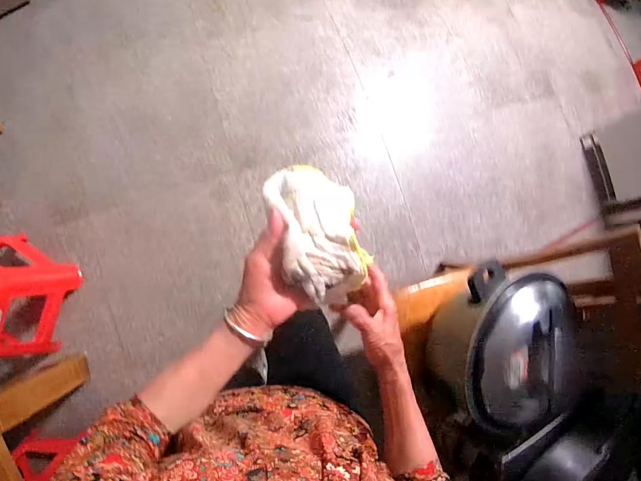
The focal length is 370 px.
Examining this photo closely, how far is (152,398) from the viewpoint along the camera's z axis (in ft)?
1.156

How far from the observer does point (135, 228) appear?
124.9cm

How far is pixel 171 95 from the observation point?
1305mm

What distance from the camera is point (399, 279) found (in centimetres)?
144.5

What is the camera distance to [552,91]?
164.2 cm

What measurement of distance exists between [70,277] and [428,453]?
130.5 centimetres

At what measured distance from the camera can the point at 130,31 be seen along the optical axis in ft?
4.358

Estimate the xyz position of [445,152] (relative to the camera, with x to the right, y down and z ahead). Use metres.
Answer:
(0.555, -0.374, 1.505)

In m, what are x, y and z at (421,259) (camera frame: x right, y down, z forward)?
(0.410, 0.081, 1.439)

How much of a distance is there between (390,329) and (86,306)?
124.9 centimetres

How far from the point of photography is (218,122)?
1317mm

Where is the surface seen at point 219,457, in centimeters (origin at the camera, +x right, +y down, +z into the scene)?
(-7.2, 17.0, 23.7)

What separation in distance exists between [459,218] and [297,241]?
4.199 feet

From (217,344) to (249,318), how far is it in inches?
1.83

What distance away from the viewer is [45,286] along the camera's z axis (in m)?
0.968

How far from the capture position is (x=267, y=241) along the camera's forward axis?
14.41 inches

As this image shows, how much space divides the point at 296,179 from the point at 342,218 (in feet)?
0.217

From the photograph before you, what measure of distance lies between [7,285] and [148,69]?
1048 millimetres
